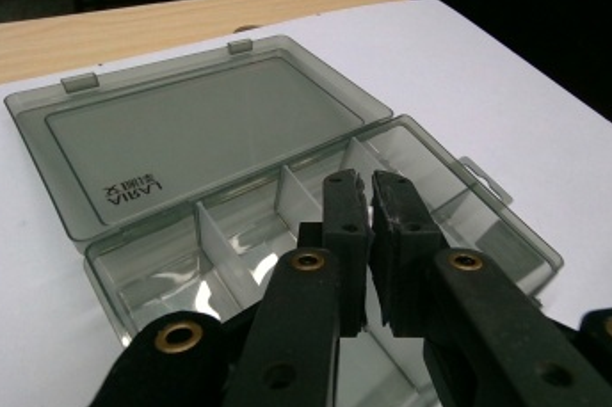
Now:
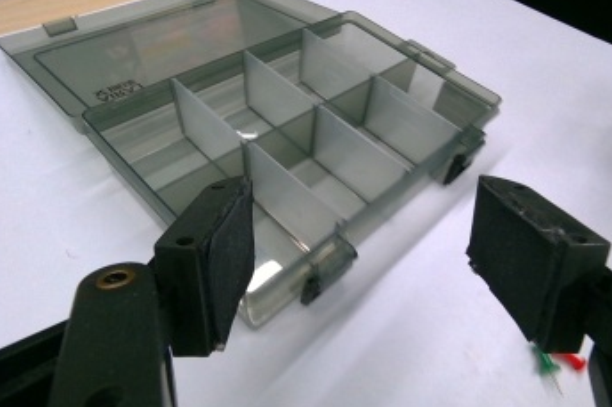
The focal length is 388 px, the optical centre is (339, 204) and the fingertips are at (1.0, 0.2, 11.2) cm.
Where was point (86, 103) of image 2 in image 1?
[94, 206]
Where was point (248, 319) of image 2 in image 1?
out of view
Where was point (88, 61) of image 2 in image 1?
[105, 136]
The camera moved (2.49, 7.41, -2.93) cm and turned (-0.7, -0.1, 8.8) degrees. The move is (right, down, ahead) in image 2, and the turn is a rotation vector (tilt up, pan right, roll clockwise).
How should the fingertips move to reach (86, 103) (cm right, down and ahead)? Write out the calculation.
Match in image 1: (94, 206)
Lens distortion: small
Without the rotation = (94, 206) rotated by (0.7, 0.1, -8.8) degrees = (98, 239)
Disparity in y = 239 - 103 = 136 px
Pixels from centre = 239 - 204 = 35 px
Depth = (focal length · move down - pixels from centre · move ahead) / disparity = (388 · 7.41 - 35 · (-2.93)) / 136 = (2875.08 - (-102.55)) / 136 = 2977.63 / 136 = 21.9 cm
Right of the camera ≈ -14.5 cm
Down from the camera ≈ -5.8 cm
Offset = (right, down, depth) - fingertips = (-14.5, -5.8, 21.9) - (1.0, 0.2, 11.2) = (-15.5, -6.0, 10.7) cm
Between the fingers? no
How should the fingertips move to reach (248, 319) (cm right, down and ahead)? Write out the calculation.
Match in image 1: out of view, so can't triangulate
Depth by eye ≈ 16.3 cm
Right of the camera = (x - centre x) · depth / focal length = (248 - 339) · 16.3 / 388 = -3.8 cm
Down from the camera = (y - centre y) · depth / focal length = (319 - 204) · 16.3 / 388 = 4.8 cm
Offset = (right, down, depth) - fingertips = (-3.8, 4.8, 16.3) - (1.0, 0.2, 11.2) = (-4.8, 4.6, 5.1) cm
Between the fingers? no
